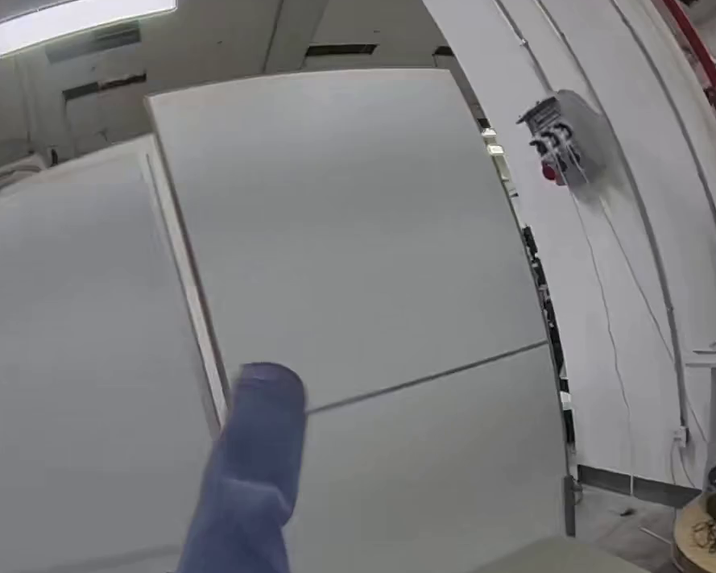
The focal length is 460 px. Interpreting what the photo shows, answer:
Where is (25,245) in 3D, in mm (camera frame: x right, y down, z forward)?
(-954, -169, 1110)

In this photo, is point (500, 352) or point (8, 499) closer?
point (8, 499)

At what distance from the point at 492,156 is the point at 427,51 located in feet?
24.427

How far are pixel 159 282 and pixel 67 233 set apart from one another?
327 mm

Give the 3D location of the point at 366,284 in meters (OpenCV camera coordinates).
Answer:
(0.028, -0.008, 1.446)

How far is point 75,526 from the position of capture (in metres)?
0.992

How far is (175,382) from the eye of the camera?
1186 mm

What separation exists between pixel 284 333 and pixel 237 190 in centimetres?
45.7

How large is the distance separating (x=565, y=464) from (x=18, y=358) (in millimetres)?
1949

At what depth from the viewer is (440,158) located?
166.6 cm

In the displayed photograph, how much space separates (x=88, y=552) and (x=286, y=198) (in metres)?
1.235

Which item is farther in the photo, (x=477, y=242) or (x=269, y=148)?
(x=477, y=242)

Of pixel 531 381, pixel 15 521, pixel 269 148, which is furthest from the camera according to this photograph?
pixel 531 381

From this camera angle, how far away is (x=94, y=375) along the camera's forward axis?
3.638ft

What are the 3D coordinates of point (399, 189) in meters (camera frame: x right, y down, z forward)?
(0.151, -0.325, 1.568)

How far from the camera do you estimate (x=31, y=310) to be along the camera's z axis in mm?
1079

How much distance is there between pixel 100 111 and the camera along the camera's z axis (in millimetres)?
6116

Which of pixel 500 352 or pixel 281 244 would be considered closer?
pixel 281 244

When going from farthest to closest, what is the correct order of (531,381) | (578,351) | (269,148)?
1. (578,351)
2. (531,381)
3. (269,148)

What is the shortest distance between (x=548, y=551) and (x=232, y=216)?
125.3cm

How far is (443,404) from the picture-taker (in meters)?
1.463

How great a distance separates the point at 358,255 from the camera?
145.7cm

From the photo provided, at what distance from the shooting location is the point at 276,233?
4.513 ft
